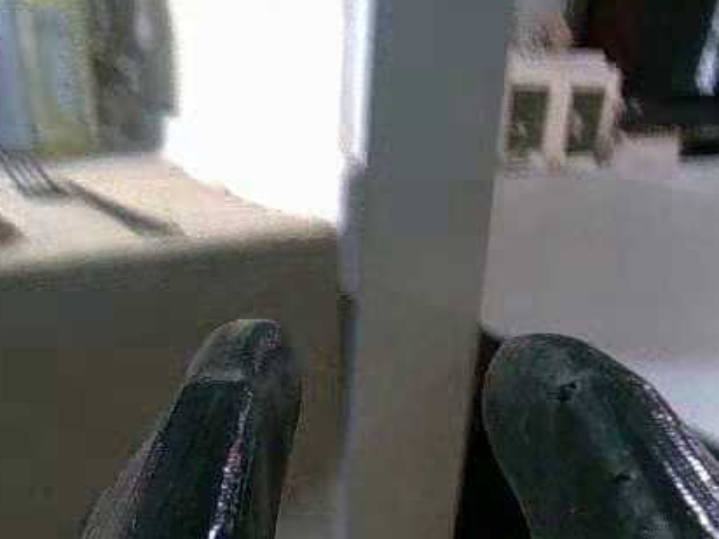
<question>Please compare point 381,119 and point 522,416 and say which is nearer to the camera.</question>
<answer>point 522,416</answer>
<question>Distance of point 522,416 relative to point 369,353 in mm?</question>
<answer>326</answer>
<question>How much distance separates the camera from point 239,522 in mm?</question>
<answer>60</answer>
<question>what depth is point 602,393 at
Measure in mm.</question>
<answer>76</answer>
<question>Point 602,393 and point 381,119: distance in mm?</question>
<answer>310</answer>
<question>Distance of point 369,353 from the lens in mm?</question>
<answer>414</answer>
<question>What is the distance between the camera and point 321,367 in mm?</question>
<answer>392</answer>
